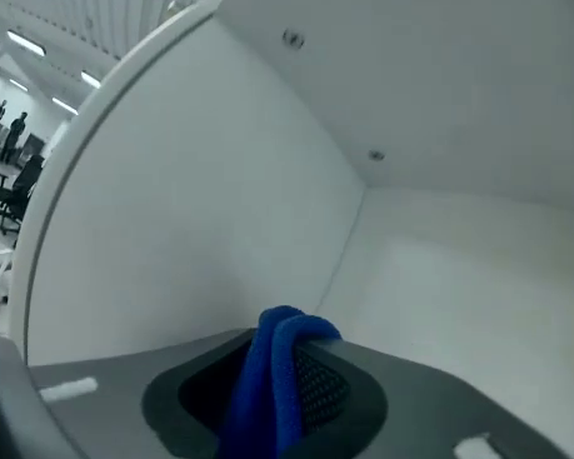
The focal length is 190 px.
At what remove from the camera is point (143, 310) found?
0.323ft

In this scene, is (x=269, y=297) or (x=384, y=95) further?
(x=269, y=297)

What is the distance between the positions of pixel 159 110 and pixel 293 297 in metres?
0.191

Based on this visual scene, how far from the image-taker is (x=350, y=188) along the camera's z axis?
0.219 m

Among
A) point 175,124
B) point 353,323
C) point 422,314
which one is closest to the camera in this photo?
point 175,124

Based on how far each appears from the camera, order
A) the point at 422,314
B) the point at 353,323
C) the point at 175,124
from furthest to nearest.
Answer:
the point at 353,323, the point at 422,314, the point at 175,124

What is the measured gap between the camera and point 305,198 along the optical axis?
0.176 meters

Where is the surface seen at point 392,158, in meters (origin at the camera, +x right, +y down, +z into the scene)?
(0.107, -0.072, 0.175)

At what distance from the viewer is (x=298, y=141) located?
16.1 centimetres

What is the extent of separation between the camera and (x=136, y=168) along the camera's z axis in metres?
0.089

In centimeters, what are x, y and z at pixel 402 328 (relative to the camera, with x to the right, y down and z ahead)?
(10.5, 8.7, 14.4)

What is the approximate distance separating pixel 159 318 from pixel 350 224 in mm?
217

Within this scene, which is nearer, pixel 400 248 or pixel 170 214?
pixel 170 214

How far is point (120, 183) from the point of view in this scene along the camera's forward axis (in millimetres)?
84

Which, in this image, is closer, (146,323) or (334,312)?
(146,323)

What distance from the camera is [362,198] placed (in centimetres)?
23.4

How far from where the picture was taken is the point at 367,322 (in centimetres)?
16.8

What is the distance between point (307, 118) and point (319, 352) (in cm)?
18.2

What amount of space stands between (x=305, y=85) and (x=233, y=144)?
8.4cm

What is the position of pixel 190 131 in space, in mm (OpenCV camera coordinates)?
(-61, -64, 106)

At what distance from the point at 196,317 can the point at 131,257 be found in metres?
0.065

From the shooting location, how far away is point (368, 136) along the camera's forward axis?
0.166 meters

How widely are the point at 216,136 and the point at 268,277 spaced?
0.119 m
